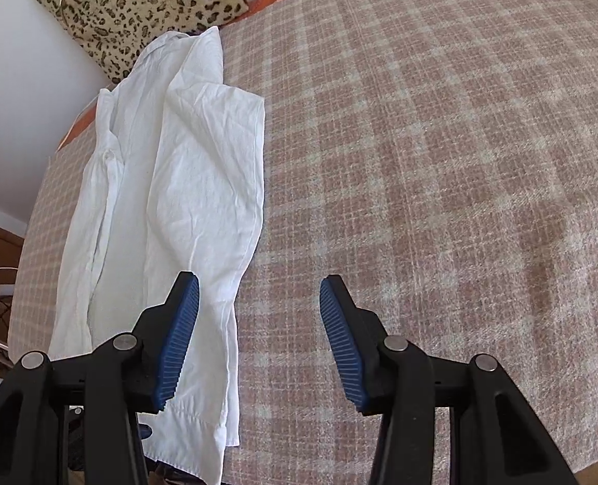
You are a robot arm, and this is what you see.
The camera sees the surface at column 411, row 26 at a depth of 28 cm.
The camera sees the surface at column 113, row 250 at a depth of 36 cm.
The camera sees the surface at column 96, row 34 at a depth of 44 cm.
The distance between the lens and the surface at column 492, row 15 is 24 cm.
